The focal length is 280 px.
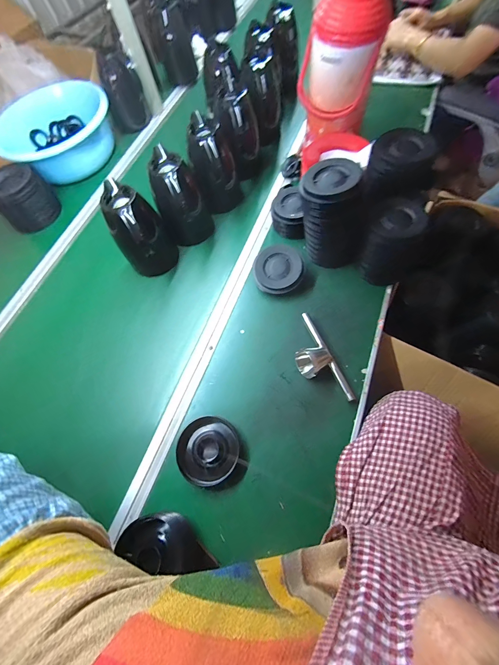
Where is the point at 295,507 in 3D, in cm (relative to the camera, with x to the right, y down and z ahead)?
(8.1, 31.0, 49.8)

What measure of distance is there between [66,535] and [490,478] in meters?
0.69

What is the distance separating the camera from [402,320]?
2.314 ft

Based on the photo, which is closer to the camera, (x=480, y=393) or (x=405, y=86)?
(x=480, y=393)

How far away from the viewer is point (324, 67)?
0.63 meters

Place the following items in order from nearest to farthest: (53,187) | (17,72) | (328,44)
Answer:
(328,44) → (53,187) → (17,72)

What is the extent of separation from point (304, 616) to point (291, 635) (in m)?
0.02

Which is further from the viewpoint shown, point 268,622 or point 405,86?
point 405,86

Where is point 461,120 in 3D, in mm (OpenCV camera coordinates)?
(766, -764, 1017)

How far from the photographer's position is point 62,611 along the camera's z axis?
0.18 metres

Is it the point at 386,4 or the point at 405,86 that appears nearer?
the point at 386,4

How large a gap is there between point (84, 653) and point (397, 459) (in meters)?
0.44

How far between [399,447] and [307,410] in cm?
16.6

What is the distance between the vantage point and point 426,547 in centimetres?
30.0

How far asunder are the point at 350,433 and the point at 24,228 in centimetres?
102.8

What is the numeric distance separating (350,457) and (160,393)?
41.5 centimetres

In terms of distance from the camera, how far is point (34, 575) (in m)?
0.21

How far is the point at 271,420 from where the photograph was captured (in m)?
0.56

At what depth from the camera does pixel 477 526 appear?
0.49m

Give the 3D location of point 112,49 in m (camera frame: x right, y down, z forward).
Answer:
(-0.410, -0.844, 0.843)

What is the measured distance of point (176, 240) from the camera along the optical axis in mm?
730

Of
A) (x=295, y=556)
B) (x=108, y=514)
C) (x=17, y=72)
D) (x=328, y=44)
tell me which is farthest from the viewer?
(x=17, y=72)

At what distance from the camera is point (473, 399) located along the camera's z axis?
601mm
